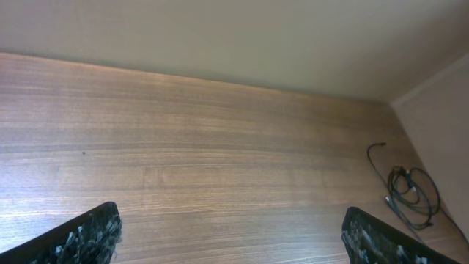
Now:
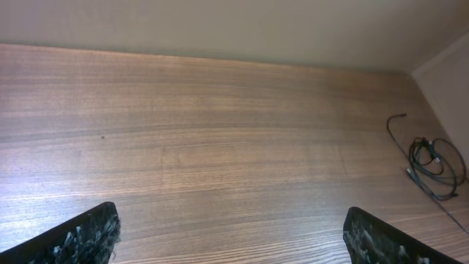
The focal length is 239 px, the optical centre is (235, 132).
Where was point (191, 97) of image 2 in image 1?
[178, 117]
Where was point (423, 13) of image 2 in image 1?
[401, 51]
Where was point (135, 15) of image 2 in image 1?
[128, 33]
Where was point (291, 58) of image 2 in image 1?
[279, 83]
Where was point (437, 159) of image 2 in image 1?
[413, 188]
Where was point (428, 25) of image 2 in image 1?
[405, 62]
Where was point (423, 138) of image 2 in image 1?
[401, 167]
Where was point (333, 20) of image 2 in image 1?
[320, 51]
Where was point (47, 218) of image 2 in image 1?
[12, 239]
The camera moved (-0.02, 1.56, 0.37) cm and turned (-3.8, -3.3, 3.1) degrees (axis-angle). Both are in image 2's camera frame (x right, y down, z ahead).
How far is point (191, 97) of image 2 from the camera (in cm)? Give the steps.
In image 1: (178, 117)
Lens distortion: small
Without the rotation = (178, 117) rotated by (3.8, 3.3, -3.1) degrees = (191, 104)
Shift in y = 104 - 97 = 7 px, too small to triangulate
Depth by eye ≈ 62.1 cm
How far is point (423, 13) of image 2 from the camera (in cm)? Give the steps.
In image 1: (401, 51)
Lens distortion: small
Without the rotation = (401, 51) rotated by (3.8, 3.3, -3.1) degrees = (422, 19)
Shift in y = 19 - 13 = 6 px, too small to triangulate
Depth by eye ≈ 67.8 cm
